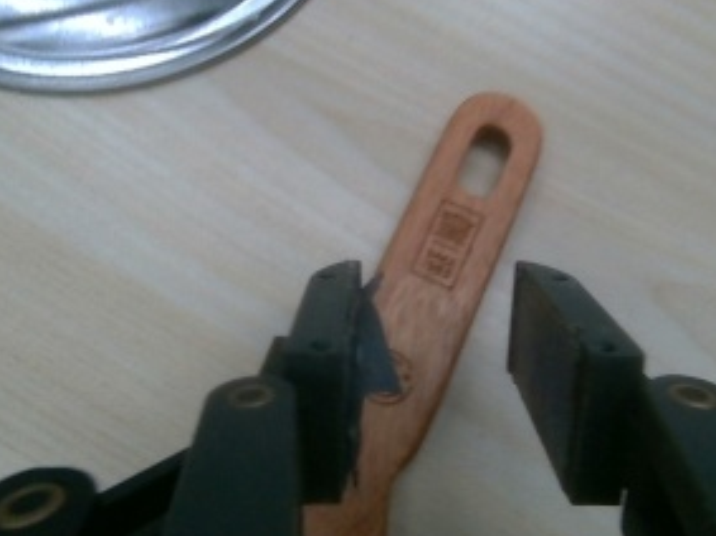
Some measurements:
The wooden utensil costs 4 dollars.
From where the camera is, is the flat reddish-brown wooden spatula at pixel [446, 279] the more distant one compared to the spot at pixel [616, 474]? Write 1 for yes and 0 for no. 1
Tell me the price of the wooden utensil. 4 dollars
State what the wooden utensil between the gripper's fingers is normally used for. It is normally used for stirring, turning or serving food while cooking.
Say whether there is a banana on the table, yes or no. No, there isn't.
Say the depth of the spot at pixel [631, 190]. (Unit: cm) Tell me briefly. Its depth is about 14.9 centimeters.
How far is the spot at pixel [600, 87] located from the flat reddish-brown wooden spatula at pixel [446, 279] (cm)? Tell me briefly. approx 7.8 centimeters
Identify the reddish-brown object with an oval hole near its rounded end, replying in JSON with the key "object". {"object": "wooden spatula"}
